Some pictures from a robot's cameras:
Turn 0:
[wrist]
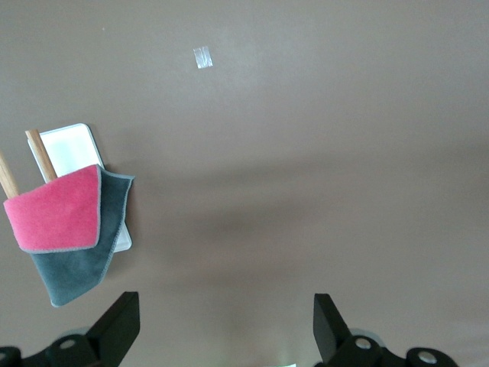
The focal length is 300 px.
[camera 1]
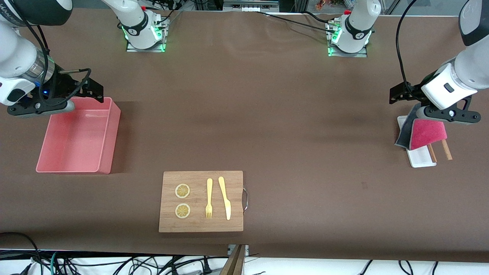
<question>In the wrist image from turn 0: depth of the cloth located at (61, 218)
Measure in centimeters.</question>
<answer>Around 43.5 centimeters.</answer>
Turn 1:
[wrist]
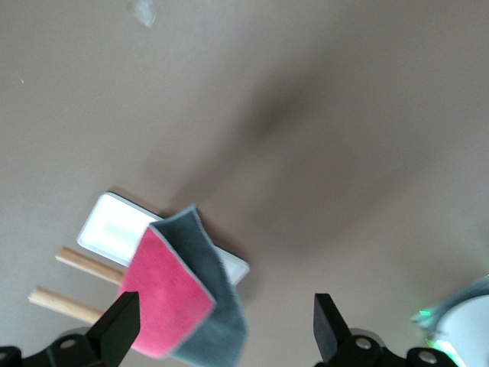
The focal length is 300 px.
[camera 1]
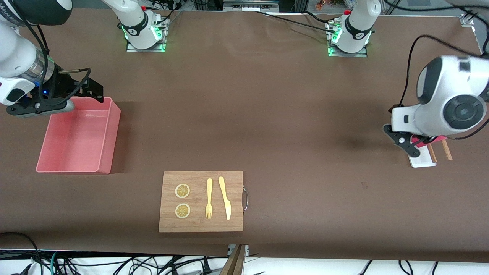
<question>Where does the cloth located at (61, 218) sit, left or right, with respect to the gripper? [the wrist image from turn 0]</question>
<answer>Left.</answer>
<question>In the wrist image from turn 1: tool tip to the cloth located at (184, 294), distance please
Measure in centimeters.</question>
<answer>Around 21.8 centimeters.</answer>
